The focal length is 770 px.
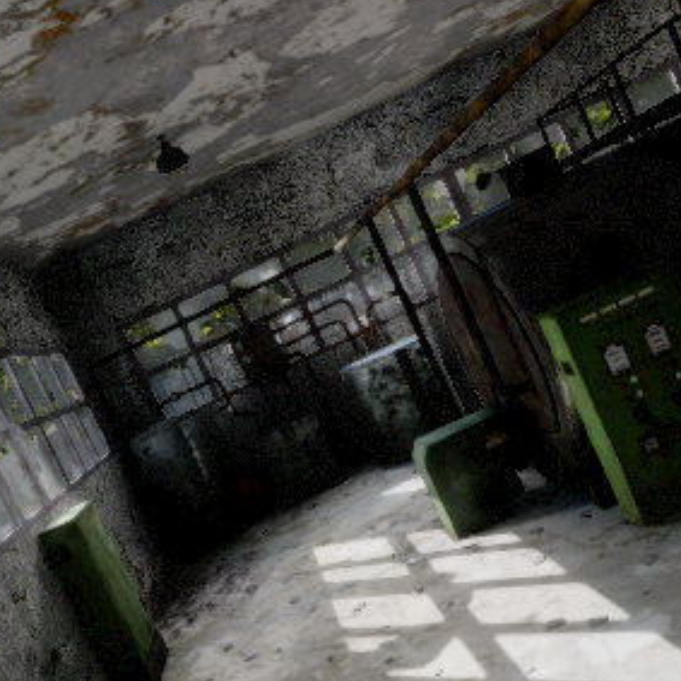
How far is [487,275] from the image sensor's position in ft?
31.6

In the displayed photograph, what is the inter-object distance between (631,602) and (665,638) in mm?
738

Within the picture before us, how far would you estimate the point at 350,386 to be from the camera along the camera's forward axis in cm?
1599

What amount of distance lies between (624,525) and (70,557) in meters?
6.50

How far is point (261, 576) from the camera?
1220cm

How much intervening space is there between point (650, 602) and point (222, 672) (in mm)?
4980

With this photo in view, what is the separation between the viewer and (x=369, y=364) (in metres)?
15.5

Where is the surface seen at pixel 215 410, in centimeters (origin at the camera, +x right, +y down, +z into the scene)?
(-287, 161, 1684)

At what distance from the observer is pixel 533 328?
29.6 ft

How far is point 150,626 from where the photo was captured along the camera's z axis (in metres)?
10.4

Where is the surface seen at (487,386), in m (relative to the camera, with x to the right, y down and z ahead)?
(2.03, 0.73, 11.56)

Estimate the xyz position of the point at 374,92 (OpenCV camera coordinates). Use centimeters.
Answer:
(52, -479, 1595)

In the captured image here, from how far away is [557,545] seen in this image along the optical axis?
352 inches

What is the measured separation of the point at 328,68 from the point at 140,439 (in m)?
7.84

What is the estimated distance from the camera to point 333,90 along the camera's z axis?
14.2 m

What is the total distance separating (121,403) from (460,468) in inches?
354

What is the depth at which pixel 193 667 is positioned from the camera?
9594 mm
